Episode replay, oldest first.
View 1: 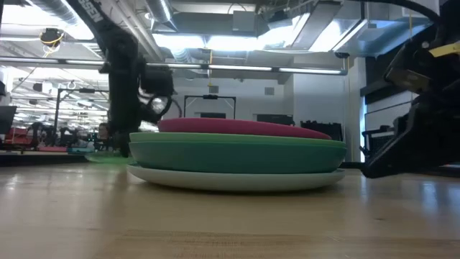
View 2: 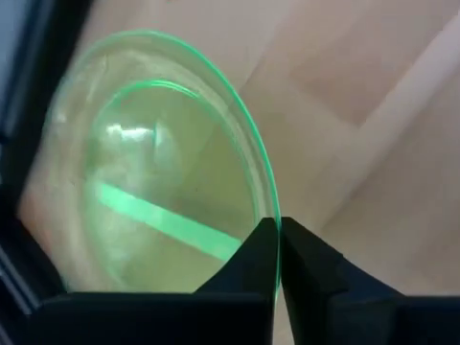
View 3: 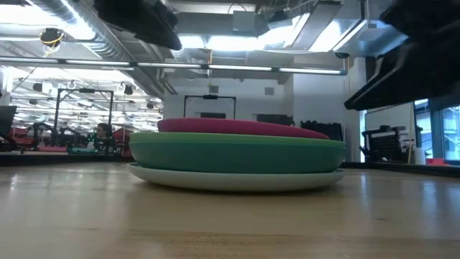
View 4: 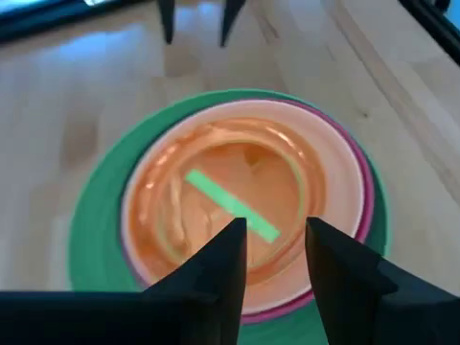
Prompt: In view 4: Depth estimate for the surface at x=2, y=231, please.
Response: 33.7 cm

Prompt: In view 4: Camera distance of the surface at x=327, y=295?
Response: 8.2 cm

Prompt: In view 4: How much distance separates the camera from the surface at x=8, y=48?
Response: 52.3 cm

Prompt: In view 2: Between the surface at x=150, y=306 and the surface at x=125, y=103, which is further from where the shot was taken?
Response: The surface at x=125, y=103

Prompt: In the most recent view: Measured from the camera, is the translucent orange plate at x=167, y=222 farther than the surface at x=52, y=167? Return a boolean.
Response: False

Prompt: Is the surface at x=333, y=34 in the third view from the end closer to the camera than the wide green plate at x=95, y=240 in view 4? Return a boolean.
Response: True

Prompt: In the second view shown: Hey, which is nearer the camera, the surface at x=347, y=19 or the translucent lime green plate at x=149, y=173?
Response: The surface at x=347, y=19

